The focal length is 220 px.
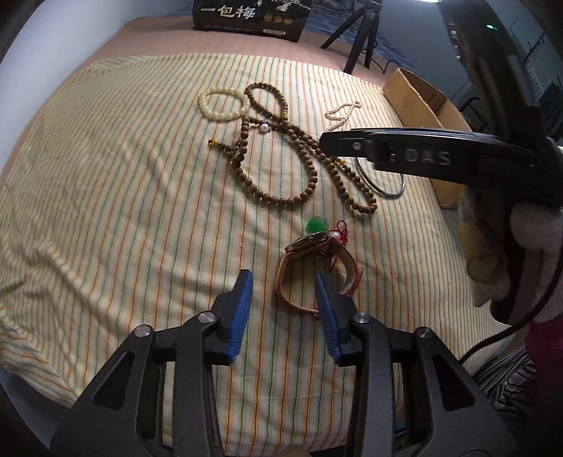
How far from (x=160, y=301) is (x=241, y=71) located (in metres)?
0.28

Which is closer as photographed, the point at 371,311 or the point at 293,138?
the point at 371,311

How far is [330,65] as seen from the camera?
1.058 feet

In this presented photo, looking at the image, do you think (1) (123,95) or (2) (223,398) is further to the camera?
(1) (123,95)

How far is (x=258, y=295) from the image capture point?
143 mm

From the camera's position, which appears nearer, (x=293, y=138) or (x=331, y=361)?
(x=331, y=361)

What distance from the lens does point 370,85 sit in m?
0.32

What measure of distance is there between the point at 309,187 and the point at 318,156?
0.04 metres

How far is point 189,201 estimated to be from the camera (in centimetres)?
15.7

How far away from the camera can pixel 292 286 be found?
0.15 m

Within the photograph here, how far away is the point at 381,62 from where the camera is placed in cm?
43.2

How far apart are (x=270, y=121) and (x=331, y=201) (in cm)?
10.7

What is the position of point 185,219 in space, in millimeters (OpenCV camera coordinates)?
(-72, -2, 151)

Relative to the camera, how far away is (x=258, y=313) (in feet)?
0.45

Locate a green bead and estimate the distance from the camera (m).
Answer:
[317,224], 0.173 m

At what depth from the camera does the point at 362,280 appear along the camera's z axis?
165mm

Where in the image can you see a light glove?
[534, 229]

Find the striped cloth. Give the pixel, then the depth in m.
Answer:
(105, 211), 0.133 m

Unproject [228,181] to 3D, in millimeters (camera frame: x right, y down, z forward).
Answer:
(-43, -33, 170)

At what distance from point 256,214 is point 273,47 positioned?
34.7 centimetres
